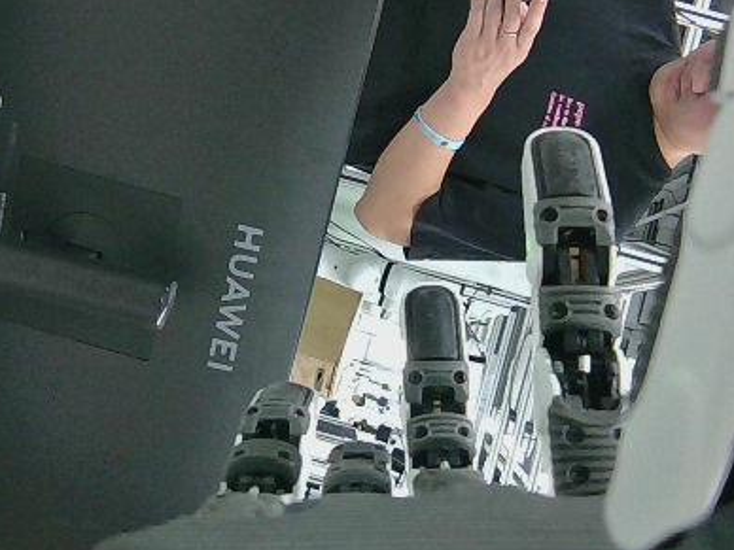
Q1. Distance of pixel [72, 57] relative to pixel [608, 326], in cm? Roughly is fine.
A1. Looks like 51 centimeters.

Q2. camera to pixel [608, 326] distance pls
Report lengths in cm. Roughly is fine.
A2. Roughly 18 centimeters.

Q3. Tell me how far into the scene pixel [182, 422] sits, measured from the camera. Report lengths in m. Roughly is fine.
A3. Pixel [182, 422] sits about 0.63 meters away.

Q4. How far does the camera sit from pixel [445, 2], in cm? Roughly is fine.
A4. Looks like 115 centimeters.

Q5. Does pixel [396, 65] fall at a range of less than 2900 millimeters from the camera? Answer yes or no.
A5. yes

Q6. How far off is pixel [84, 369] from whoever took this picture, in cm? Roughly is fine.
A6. Close to 63 centimeters.

